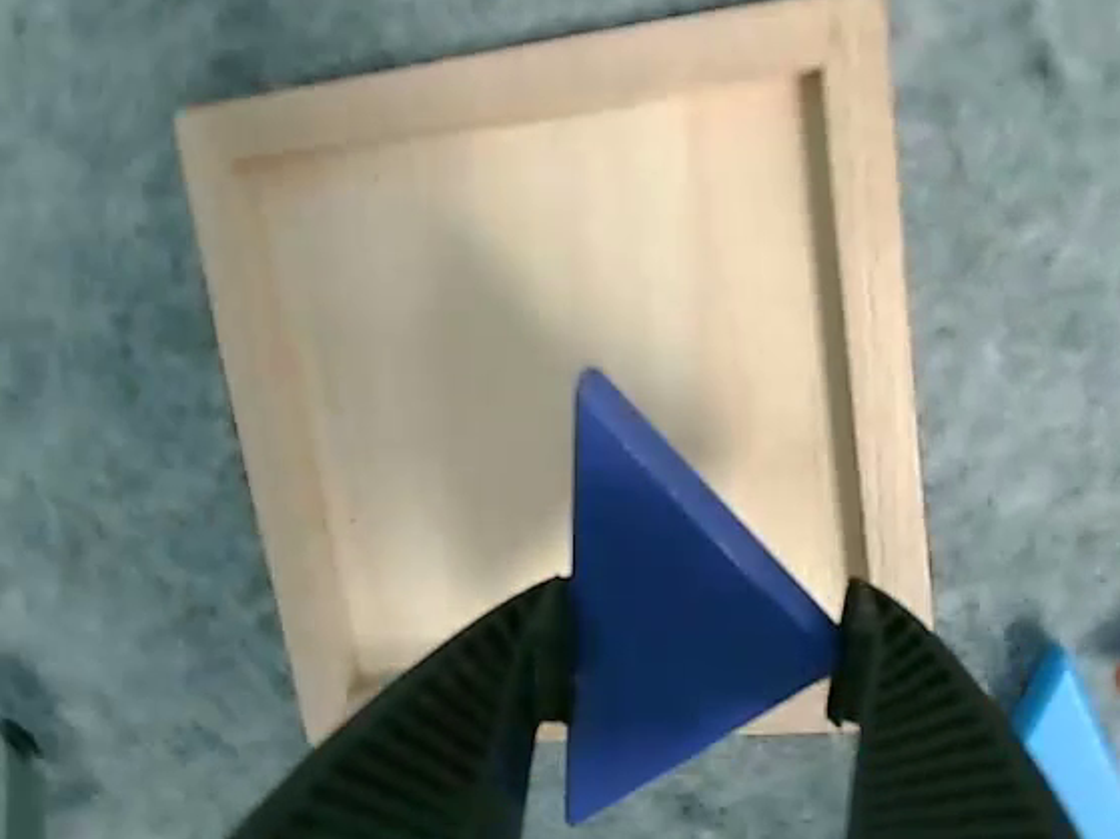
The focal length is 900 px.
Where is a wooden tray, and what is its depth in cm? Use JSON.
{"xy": [650, 203], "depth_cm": 15.4}
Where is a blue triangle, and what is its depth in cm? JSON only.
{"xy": [700, 633], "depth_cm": 11.6}
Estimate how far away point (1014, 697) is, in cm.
16.2
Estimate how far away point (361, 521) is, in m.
0.17
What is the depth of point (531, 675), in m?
0.11
